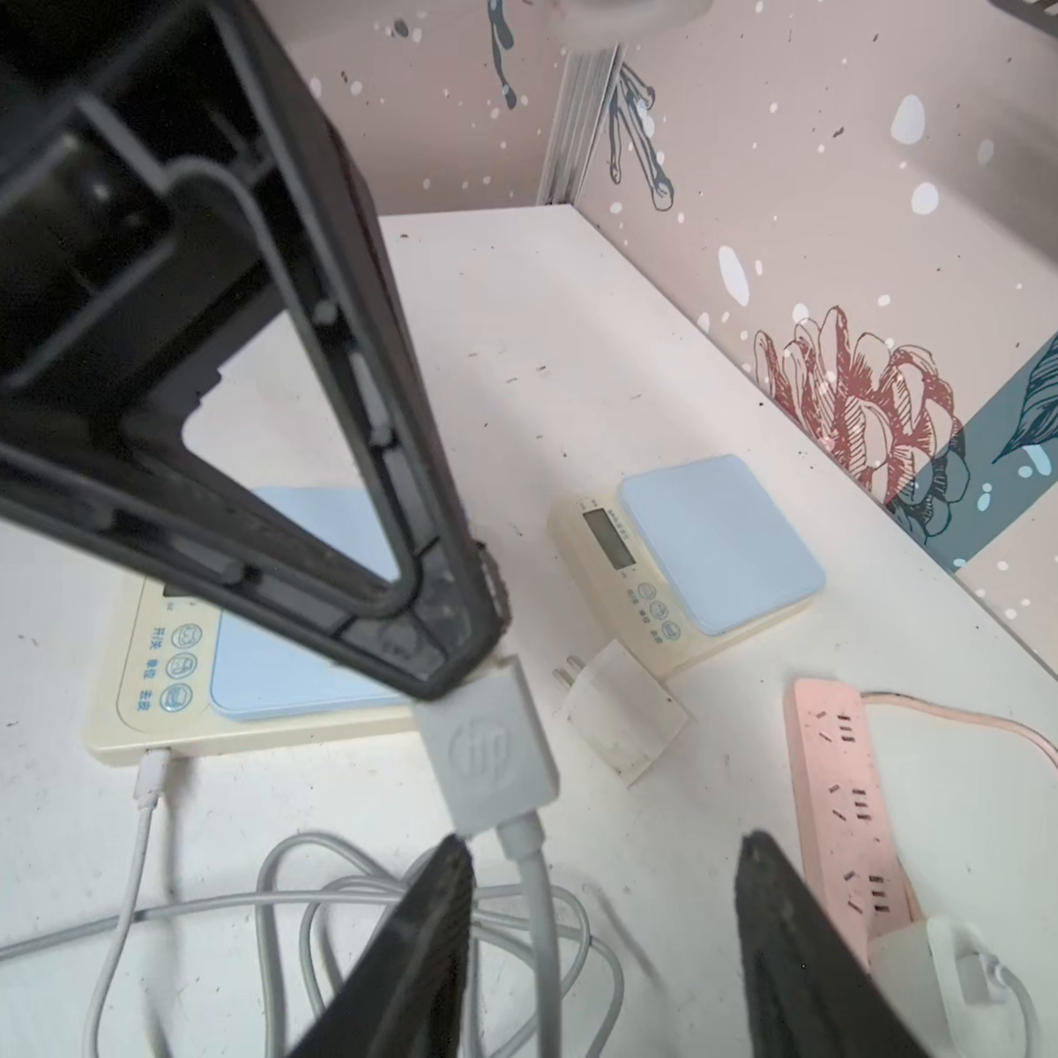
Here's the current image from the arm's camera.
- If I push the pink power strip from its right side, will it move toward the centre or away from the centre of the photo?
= toward the centre
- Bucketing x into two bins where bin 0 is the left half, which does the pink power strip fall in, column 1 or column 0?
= column 1
